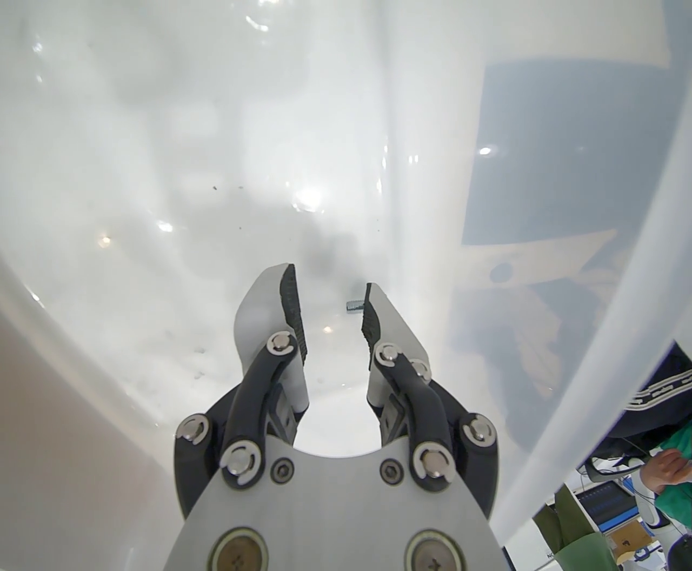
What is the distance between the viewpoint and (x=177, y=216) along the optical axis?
0.105 m

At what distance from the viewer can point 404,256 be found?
0.432 feet

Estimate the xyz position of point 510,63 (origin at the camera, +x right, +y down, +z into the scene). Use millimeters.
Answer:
(69, -90, 94)

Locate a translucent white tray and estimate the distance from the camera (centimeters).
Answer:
(189, 162), 9.6 centimeters

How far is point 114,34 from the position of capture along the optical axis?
0.073 metres

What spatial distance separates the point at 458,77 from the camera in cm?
9.3

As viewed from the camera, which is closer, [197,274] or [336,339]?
[197,274]

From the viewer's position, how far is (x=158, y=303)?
123 millimetres

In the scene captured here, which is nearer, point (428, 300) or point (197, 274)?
point (197, 274)

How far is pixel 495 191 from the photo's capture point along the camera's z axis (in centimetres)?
12.1

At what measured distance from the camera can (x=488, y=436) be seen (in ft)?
0.228

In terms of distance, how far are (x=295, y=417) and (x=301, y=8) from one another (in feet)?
0.468

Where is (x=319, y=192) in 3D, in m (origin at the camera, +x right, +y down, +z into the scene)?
(-0.007, -0.042, 0.110)

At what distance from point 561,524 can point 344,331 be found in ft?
11.874

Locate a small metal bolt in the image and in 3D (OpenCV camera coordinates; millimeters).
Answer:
(354, 306), at (10, 8, 143)

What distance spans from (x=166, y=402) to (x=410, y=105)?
205mm

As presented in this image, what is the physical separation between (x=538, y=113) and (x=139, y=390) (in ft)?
0.827

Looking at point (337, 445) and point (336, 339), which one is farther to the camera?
point (337, 445)

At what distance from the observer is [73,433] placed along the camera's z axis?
5.47 inches
